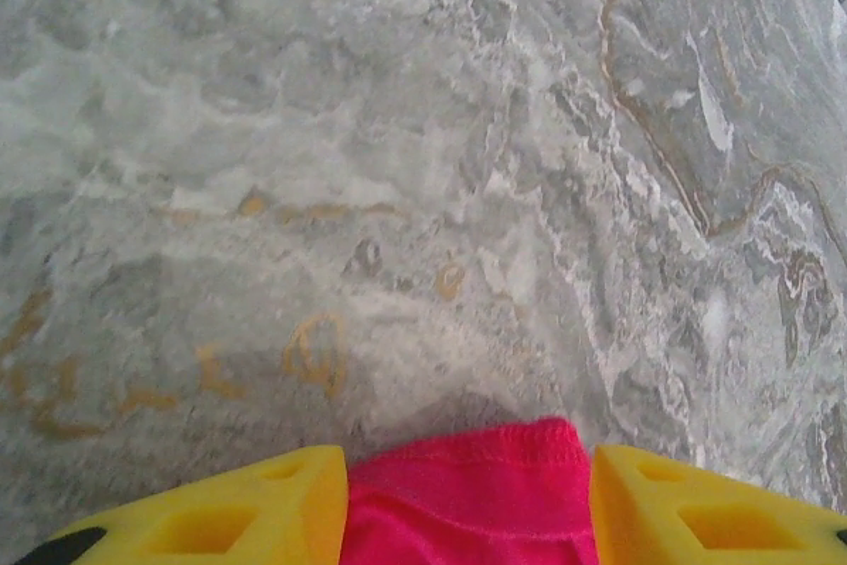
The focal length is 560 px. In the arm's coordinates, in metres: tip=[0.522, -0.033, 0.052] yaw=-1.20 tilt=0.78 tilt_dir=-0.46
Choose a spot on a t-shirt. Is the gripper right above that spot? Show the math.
T-shirt: pixel (475, 521)
Going straight down, the gripper lands at: (383, 438)
Gap right in the image ≈ 0.017 m
Gap up in the image ≈ -0.017 m
Image right, in the arm's axes = (cos(yaw), sin(yaw)) = (cos(-1.20), sin(-1.20)) = (0.362, -0.932)
Image up, in the arm's axes = (-sin(yaw), cos(yaw)) = (0.932, 0.362)
Move = gap right · image right + gap up · image up = 0.017 · (0.362, -0.932) + (-0.017) · (0.932, 0.362) = (-0.010, -0.022) m
New position = tip + move = (0.522, -0.033) + (-0.010, -0.022) = (0.512, -0.055) m
Distance to move = √((-0.010)² + (-0.022)²) = 0.024 m
Lined up (within 0.02 m)? 0.024 ≥ 0.02, so no
